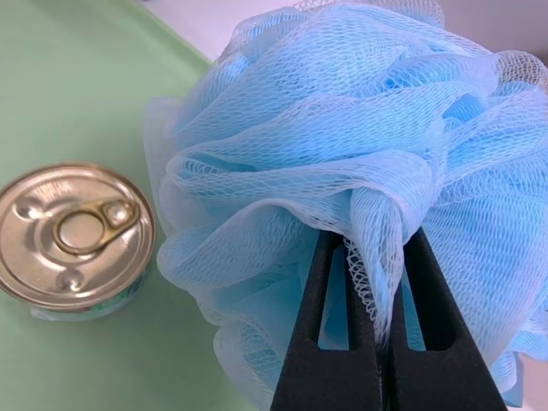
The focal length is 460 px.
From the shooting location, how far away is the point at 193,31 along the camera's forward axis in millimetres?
313

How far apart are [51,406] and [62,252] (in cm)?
6.7

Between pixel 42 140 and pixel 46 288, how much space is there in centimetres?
9.7

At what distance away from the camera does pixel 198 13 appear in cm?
32.2

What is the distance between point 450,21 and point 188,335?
0.298m

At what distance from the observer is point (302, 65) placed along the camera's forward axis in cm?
10.4

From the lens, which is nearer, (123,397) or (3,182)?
(123,397)

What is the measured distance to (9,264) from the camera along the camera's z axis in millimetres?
189

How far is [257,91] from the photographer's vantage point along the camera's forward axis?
0.357ft

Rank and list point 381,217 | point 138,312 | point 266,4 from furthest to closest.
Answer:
1. point 266,4
2. point 138,312
3. point 381,217

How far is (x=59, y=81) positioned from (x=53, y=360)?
0.497 feet

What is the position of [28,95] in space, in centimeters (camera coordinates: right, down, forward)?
(-13.0, -5.8, 26.1)

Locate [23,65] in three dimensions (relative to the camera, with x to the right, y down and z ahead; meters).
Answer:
(-0.136, -0.076, 0.268)

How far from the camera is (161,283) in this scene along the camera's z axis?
23.3cm

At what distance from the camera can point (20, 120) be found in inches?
9.99

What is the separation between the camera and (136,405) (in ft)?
0.678

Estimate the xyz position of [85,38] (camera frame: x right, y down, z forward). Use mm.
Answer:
(-110, -98, 287)

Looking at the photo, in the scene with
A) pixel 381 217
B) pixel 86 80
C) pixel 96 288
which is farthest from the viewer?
pixel 86 80

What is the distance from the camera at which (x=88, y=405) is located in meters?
0.202

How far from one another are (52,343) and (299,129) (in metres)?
0.169

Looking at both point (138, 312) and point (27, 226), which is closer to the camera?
point (27, 226)

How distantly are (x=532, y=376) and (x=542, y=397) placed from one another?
13 millimetres

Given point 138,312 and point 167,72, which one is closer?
point 138,312
